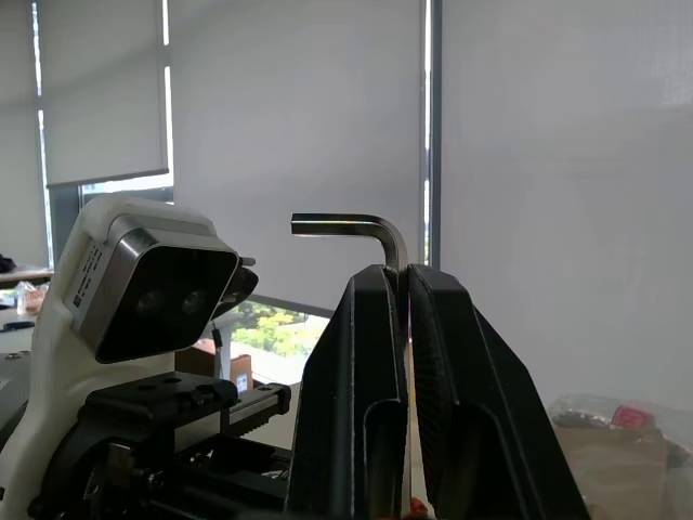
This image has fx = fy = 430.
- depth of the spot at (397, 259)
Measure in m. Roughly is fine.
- Roughly 0.10 m from the viewpoint.
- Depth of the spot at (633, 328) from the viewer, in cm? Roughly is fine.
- Approximately 59 cm.
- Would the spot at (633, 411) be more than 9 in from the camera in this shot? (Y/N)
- Y
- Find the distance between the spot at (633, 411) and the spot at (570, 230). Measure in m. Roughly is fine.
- That's roughly 0.26 m.
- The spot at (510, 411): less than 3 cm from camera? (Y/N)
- N
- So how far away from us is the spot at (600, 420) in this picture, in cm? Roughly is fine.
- About 54 cm.
